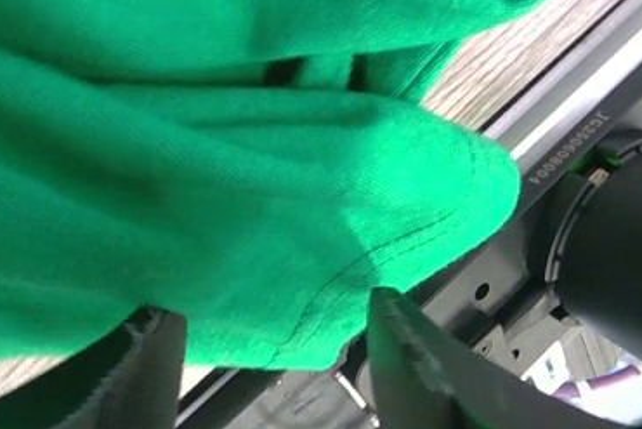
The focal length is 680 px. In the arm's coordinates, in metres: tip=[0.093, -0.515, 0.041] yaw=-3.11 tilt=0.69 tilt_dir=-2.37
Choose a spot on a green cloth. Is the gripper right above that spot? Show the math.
Green cloth: pixel (92, 56)
Spot straight below the gripper: (281, 295)
Error right in the image ≈ -0.040 m
Error up in the image ≈ 0.059 m
Image right, in the arm's axes = (cos(yaw), sin(yaw)) = (cos(-3.11), sin(-3.11)) = (-1.000, -0.032)
Image up, in the arm's axes = (-sin(yaw), cos(yaw)) = (0.032, -1.000)
Move = error right × image right + error up × image up = -0.040 × (-1.000, -0.032) + 0.059 × (0.032, -1.000) = (0.042, -0.058) m
Goal = tip + move = (0.093, -0.515) + (0.042, -0.058) = (0.135, -0.573) m
Length of the move = √(0.042² + (-0.058)²) = 0.072 m
Lined up (within 0.02 m)? 0.072 ≥ 0.02, so no
